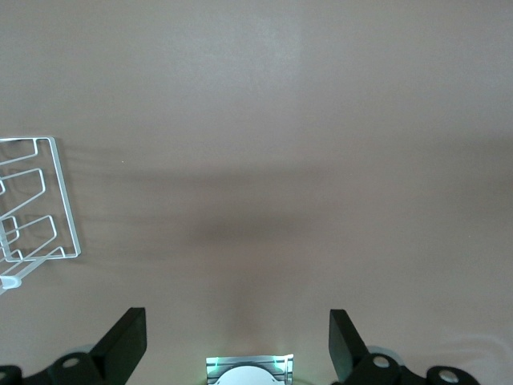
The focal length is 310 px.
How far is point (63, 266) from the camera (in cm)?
61.0
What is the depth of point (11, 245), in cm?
58.6
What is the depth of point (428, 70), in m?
0.538
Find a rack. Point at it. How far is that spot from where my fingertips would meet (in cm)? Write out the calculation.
Where the fingertips would meet: at (239, 313), depth ≈ 16.4 cm
Rack: at (36, 200), depth ≈ 56.6 cm
Ahead = object depth - fingertip depth = 56.6 - 16.4 = 40.2 cm
Right of the fingertips ≈ -39.9 cm
Down from the fingertips ≈ -5.3 cm
Distance = sqrt(ahead^2 + right^2 + down^2) = sqrt(40.2^2 + (-39.9)^2 + (-5.3)^2) = 56.9 cm
